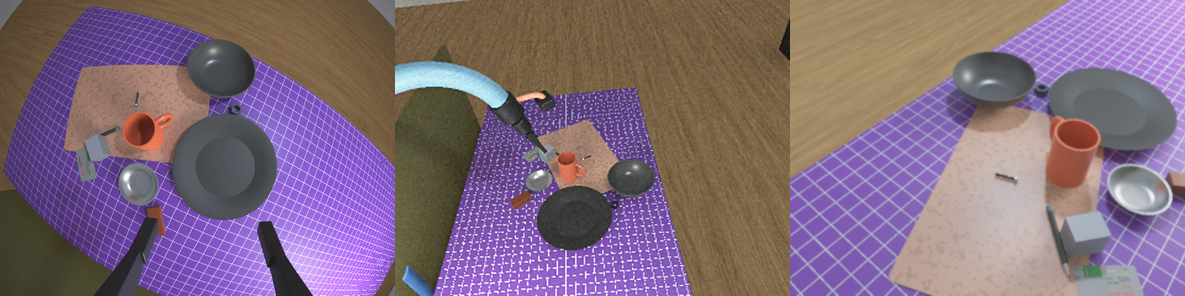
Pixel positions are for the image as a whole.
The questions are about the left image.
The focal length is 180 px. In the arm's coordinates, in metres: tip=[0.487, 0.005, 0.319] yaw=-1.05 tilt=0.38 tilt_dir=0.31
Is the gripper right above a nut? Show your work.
Nut: at (238, 107)
Going straight down, the gripper lands at: (198, 180)
Gap right in the picture: about 0.090 m
Gap up in the picture: about 0.181 m
Picture right, in the arm's axes = (cos(yaw), sin(yaw)) = (cos(-1.05), sin(-1.05)) = (0.498, -0.867)
Picture up, in the arm's axes = (-sin(yaw), cos(yaw)) = (0.867, 0.498)
Move = gap right * picture right + gap up * picture up = 0.090 * (0.498, -0.867) + 0.181 * (0.867, 0.498) = (0.202, 0.012) m
Target = tip + move = (0.487, 0.005) + (0.202, 0.012) = (0.689, 0.017) m
Length of the move = sqrt(0.202^2 + 0.012^2) = 0.202 m
Lined up (within 0.02 m)? 0.202 >= 0.02, so no
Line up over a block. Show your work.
Block: at (157, 214)
Going straight down, the gripper lands at: (198, 180)
Gap right in the picture: about -0.091 m
Gap up in the picture: about -0.079 m
Picture right, in the arm's axes = (cos(yaw), sin(yaw)) = (cos(-1.05), sin(-1.05)) = (0.498, -0.867)
Picture up, in the arm's axes = (-sin(yaw), cos(yaw)) = (0.867, 0.498)
Move = gap right * picture right + gap up * picture up = -0.091 * (0.498, -0.867) + (-0.079) * (0.867, 0.498) = (-0.114, 0.040) m
Target = tip + move = (0.487, 0.005) + (-0.114, 0.040) = (0.373, 0.045) m
Length of the move = sqrt((-0.114)^2 + 0.040^2) = 0.121 m
Lined up before the move (within 0.02 m)? 0.121 >= 0.02, so no
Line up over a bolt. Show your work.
Bolt: at (136, 99)
Going straight down, the gripper lands at: (198, 180)
Gap right in the picture: about -0.162 m
Gap up in the picture: about 0.191 m
Picture right, in the arm's axes = (cos(yaw), sin(yaw)) = (cos(-1.05), sin(-1.05)) = (0.498, -0.867)
Picture up, in the arm's axes = (-sin(yaw), cos(yaw)) = (0.867, 0.498)
Move = gap right * picture right + gap up * picture up = -0.162 * (0.498, -0.867) + 0.191 * (0.867, 0.498) = (0.085, 0.236) m
Target = tip + move = (0.487, 0.005) + (0.085, 0.236) = (0.572, 0.241) m
Length of the move = sqrt(0.085^2 + 0.236^2) = 0.251 m
Lined up before the move (within 0.02 m)? 0.251 >= 0.02, so no
